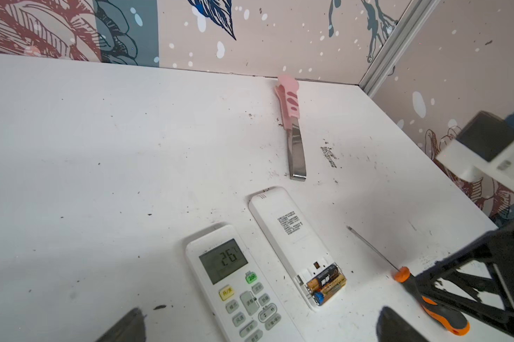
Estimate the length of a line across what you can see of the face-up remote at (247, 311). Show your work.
Real size ≈ 5.5 cm
Edge pixels: (219, 326), (277, 297)
Apparent size = √((277 − 219)² + (326 − 297)²) = 65 px
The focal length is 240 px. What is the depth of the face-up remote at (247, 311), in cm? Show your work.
Distance = focal length × real size / apparent size = 240 × 5.5 / 65 = 20.3 cm
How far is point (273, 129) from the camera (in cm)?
39.2
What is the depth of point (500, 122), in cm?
17.2
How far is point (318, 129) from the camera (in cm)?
44.0
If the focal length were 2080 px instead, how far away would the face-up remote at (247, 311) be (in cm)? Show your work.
Distance = focal length × real size / apparent size = 2080 × 5.5 / 65 = 176.0 cm
